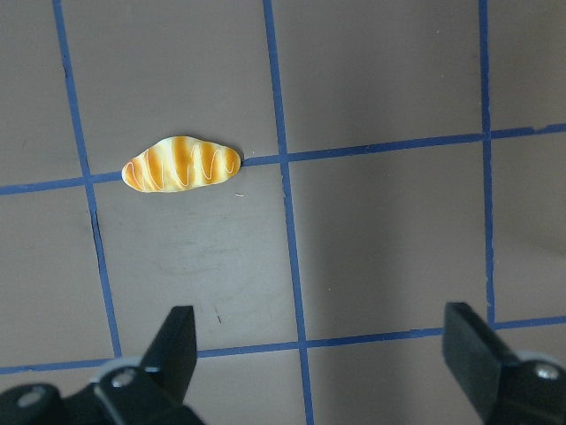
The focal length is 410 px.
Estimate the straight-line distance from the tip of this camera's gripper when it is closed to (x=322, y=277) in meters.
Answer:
0.365

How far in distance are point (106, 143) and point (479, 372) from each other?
48.6cm

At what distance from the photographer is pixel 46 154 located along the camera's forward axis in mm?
500

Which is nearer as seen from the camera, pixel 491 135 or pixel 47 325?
pixel 491 135

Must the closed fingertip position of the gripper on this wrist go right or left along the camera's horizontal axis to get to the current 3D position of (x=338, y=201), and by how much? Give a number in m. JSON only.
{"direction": "right", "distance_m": 0.047}

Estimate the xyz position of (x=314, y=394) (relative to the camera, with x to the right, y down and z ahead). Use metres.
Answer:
(0.032, 0.242, 0.546)

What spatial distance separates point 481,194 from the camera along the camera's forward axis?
499 mm

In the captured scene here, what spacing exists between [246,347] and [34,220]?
0.310 m

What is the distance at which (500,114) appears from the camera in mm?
483

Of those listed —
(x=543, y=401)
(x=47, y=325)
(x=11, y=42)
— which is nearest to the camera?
(x=543, y=401)

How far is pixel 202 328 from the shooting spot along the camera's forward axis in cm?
53.4

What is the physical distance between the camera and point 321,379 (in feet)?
1.780

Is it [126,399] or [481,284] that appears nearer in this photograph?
[126,399]

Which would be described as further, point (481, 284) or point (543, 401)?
point (481, 284)

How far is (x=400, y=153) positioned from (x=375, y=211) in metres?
0.075

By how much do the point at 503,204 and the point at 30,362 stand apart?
0.640m

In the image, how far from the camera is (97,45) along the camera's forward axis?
479 millimetres

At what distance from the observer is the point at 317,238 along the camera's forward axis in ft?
1.679

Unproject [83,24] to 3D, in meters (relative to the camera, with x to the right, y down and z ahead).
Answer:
(-0.238, -0.215, 0.475)

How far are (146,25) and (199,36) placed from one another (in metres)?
0.062

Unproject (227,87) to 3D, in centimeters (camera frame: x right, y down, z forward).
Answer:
(-7.3, -14.5, 48.4)

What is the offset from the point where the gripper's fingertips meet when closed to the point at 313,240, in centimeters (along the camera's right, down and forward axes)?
(1.7, -0.2, 35.3)

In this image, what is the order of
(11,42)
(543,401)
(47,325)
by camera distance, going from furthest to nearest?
(47,325) → (11,42) → (543,401)

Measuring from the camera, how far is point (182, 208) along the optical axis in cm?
50.9

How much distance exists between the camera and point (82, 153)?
49.9cm

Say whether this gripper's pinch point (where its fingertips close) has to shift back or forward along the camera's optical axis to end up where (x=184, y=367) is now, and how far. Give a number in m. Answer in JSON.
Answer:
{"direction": "back", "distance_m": 0.031}

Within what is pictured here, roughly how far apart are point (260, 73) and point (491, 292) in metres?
0.390
